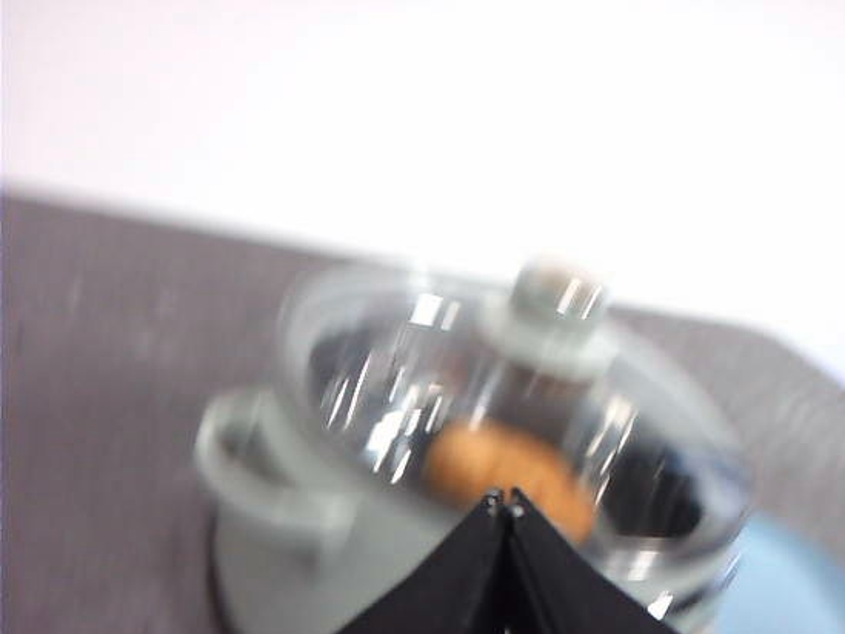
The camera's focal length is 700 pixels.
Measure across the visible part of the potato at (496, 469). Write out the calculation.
Real size ≈ 9.5 cm
Edge pixels: (430, 450), (592, 498)
Size in pixels = √((592 - 430)² + (498 - 450)²) = 169 px
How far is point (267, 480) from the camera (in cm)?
27.8
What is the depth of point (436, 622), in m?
0.083
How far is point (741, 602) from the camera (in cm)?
48.7
